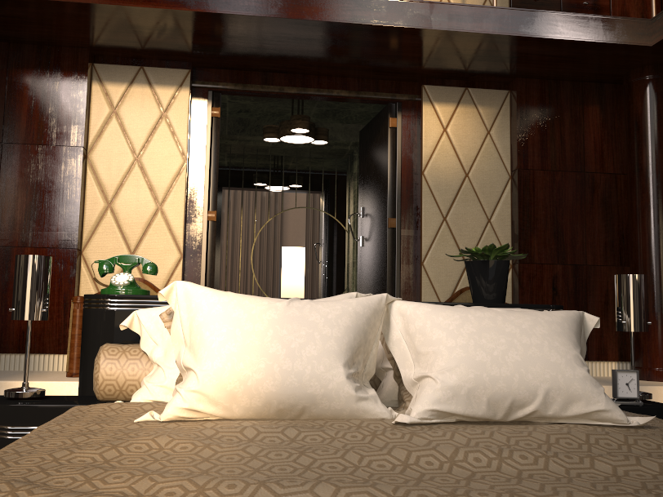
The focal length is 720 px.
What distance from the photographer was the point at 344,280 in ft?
21.2

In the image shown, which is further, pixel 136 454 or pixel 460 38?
pixel 460 38

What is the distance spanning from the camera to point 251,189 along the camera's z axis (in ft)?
21.1

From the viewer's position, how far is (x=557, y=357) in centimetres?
156

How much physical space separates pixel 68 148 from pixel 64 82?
0.41 meters

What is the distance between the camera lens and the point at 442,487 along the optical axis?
96 centimetres

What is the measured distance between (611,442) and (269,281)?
5.19 meters

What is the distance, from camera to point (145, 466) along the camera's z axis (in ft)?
3.49

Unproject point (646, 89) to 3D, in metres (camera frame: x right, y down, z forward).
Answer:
(1.95, -0.98, 4.48)

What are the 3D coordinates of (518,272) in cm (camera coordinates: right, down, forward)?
(119, 15, 460)

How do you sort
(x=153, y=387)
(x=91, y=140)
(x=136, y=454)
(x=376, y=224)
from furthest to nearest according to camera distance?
(x=376, y=224) → (x=91, y=140) → (x=153, y=387) → (x=136, y=454)

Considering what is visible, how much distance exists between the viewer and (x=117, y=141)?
14.4 feet

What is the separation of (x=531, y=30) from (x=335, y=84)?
132 centimetres

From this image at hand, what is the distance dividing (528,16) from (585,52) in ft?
1.53

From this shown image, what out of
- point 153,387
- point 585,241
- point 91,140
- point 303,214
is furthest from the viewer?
point 303,214

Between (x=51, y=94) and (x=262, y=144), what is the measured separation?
227cm

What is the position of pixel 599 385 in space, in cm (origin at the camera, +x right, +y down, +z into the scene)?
(58, 29, 156)

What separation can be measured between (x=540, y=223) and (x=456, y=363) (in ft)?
10.9

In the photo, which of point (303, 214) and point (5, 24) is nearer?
point (5, 24)

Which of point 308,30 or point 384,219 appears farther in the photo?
point 384,219

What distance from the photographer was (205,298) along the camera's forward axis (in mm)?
1586

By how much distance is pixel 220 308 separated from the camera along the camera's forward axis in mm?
1556

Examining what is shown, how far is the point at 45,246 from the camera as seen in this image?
13.7ft
